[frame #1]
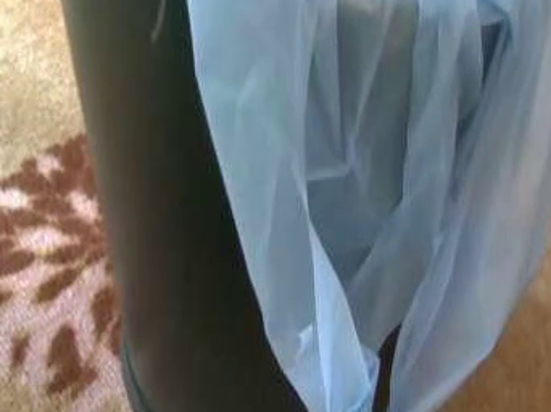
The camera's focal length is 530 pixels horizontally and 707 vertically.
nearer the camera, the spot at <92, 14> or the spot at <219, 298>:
The spot at <92, 14>.
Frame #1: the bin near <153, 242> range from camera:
0.236 m.
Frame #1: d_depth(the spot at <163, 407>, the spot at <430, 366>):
0.138 m.
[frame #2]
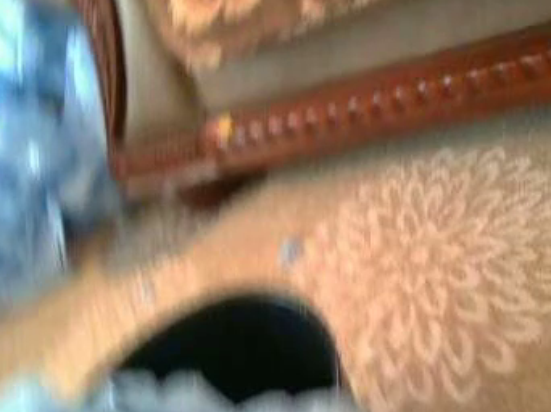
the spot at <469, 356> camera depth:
0.598 m.
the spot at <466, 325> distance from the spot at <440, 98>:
0.293 m.
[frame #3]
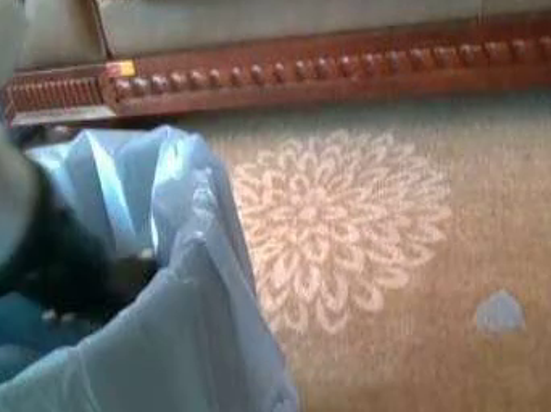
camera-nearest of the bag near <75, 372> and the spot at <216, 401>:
The bag near <75, 372>.
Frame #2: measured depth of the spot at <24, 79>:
1.390 m.
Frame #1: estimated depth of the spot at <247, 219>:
0.169 m.
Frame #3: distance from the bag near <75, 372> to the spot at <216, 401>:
0.083 m.
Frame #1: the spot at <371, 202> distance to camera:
0.172 m.
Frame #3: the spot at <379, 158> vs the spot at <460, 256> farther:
The spot at <379, 158>.
